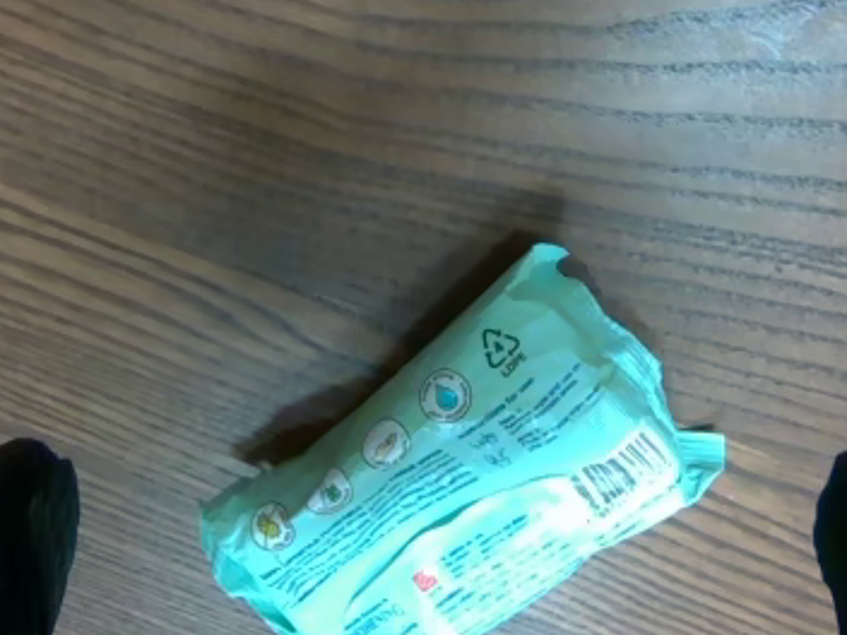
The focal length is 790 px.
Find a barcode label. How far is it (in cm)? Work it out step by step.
Pixel: (629, 477)
Edges: (587, 502), (666, 450)
Span in the image = sqrt((666 - 587)**2 + (502 - 450)**2) = 95 px
Physical span ~ 2.4 cm
Distance from the camera = focal length * physical span / span in the image = 790 * 2.4 / 95 = 20.0 cm
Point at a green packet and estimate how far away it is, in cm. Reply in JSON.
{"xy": [511, 458], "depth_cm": 19.3}
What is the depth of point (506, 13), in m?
0.20
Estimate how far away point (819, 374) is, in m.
0.21
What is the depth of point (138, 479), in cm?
23.5
